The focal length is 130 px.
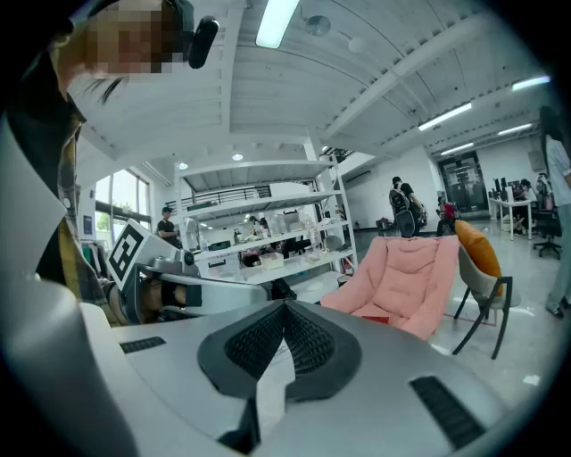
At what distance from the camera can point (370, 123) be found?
2.114 meters

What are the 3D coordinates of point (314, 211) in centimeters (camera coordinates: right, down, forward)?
(70.5, -51.8, 317.8)

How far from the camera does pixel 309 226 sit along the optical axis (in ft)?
5.124

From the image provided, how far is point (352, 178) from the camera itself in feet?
17.135

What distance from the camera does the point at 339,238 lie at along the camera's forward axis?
1943 millimetres

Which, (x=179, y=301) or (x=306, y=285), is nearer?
(x=179, y=301)

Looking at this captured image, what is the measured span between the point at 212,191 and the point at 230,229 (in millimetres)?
715

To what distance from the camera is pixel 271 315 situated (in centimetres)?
8.7

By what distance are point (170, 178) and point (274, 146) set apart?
3.850 m

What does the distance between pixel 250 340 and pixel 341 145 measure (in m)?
3.578

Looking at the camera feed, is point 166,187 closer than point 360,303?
No

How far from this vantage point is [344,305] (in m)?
0.766

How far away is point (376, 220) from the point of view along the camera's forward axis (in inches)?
182.76

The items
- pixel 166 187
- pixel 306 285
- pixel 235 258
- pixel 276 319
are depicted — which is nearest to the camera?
pixel 276 319

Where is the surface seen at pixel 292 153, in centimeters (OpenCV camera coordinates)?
(21.9, -250.2, 387.3)

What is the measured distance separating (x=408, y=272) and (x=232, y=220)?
197.6 centimetres

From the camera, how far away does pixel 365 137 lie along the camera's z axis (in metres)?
2.683

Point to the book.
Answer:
(376, 319)
